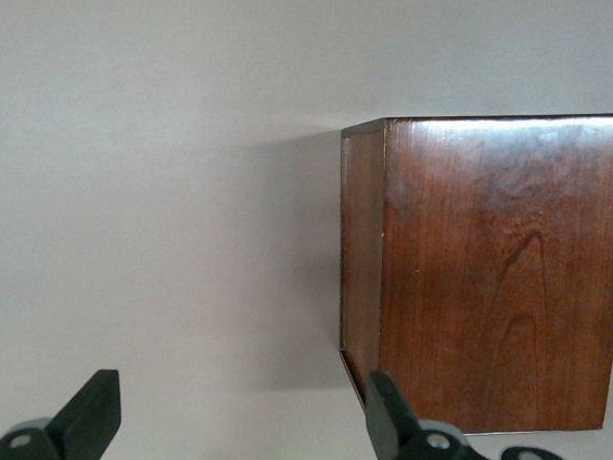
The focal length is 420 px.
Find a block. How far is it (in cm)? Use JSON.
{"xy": [476, 219], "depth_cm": 41.6}
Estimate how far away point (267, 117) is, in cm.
59.9
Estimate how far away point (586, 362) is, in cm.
44.6
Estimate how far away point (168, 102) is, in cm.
59.2
